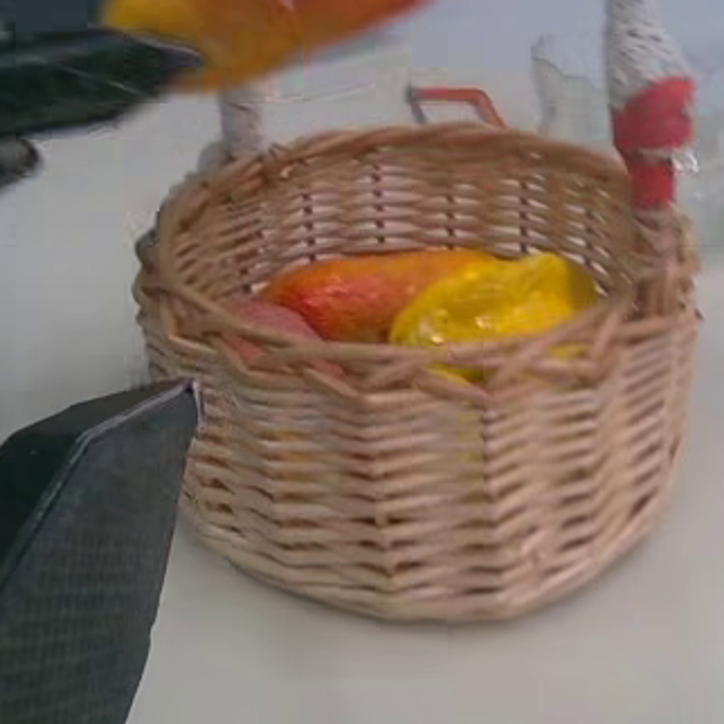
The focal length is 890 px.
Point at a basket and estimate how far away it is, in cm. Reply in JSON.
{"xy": [405, 484], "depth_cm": 24.8}
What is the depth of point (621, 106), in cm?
23.9
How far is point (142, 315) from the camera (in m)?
0.27
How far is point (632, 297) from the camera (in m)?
0.25
